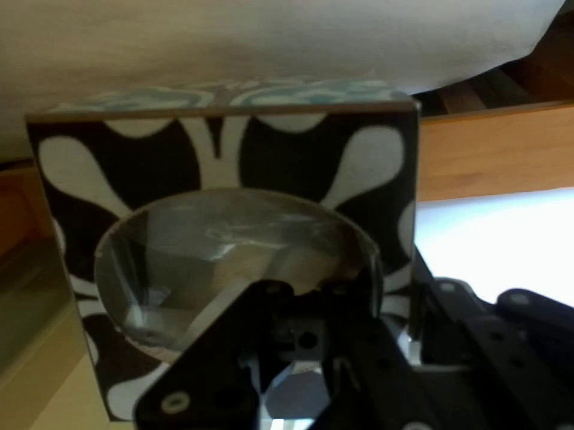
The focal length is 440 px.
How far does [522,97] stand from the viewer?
44.3 cm

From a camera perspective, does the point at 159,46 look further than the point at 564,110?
Yes

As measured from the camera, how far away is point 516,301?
0.380ft

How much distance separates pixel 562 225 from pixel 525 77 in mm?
191

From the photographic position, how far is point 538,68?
43.6 centimetres

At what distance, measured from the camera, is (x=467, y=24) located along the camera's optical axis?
0.375 meters

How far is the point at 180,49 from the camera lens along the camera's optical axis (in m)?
0.422

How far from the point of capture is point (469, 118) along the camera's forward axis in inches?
11.87

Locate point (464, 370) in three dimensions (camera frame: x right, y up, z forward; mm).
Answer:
(39, -34, 94)

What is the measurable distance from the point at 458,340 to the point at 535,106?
25.7cm

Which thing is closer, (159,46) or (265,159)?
(265,159)

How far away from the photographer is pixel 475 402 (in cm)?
8.4

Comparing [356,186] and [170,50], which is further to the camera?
[170,50]

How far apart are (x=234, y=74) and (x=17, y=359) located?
312mm

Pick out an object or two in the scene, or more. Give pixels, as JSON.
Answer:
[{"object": "box", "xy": [312, 138]}]

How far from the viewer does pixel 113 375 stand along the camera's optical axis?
0.156 meters

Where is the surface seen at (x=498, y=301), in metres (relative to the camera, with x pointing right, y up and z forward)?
(0.060, -0.024, 0.120)

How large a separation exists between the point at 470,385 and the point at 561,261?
355 mm
